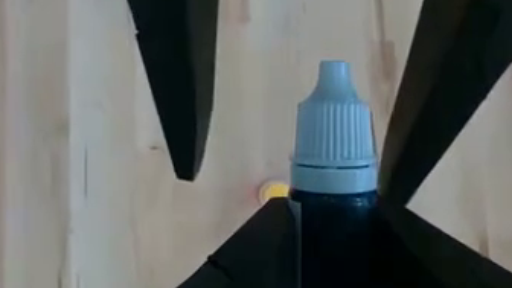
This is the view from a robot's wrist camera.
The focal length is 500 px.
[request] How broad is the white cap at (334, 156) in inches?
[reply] ~0.6 inches
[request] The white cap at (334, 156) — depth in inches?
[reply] ~3.6 inches
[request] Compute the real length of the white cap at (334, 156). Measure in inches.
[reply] ~1.0 inches
